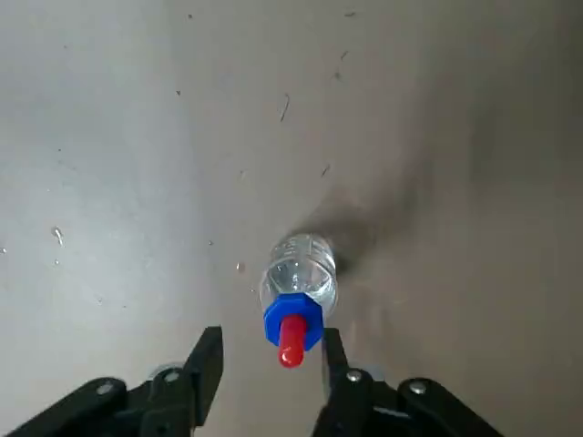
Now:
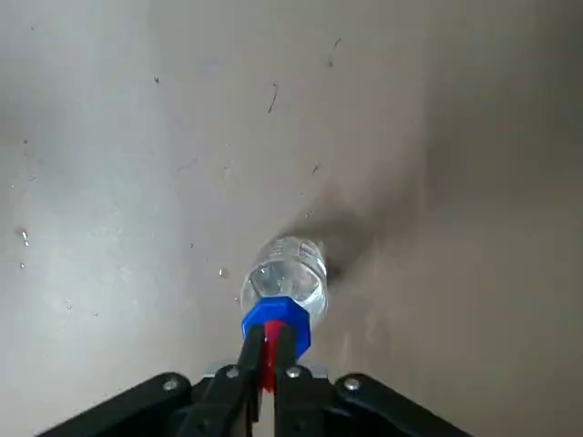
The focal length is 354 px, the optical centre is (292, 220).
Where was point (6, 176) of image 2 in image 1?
[42, 181]
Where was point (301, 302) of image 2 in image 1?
[314, 296]
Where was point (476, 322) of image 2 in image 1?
[473, 311]
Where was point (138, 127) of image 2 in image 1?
[161, 136]
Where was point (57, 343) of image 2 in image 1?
[89, 332]
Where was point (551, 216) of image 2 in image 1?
[543, 213]
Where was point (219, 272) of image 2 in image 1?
[237, 266]
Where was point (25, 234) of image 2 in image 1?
[59, 233]
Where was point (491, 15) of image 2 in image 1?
[485, 28]
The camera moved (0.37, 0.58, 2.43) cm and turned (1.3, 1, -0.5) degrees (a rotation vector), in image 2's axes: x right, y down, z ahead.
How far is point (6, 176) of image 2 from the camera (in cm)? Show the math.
Same point in image 1: (42, 181)
Lens distortion: small
With the camera's turn undone = (42, 181) rotated by (-1.3, -1, 0.5) degrees = (34, 186)
Parallax in x = 34 - 6 = 28 px
Pixels from centre = 34 - 292 = -258 px
Depth = (focal length * move right - pixels from centre * move ahead) / parallax = (354 * 0.37 - (-258) * 2.43) / 28 = (130.98 - (-626.94)) / 28 = 757.92 / 28 = 27.1 cm
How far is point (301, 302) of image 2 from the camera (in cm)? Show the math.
Same point in image 1: (314, 296)
Lens distortion: small
With the camera's turn undone = (314, 296) rotated by (-1.3, -1, 0.5) degrees = (307, 305)
Parallax in x = 307 - 301 = 6 px, too small to triangulate
Estimated depth ≈ 20.6 cm
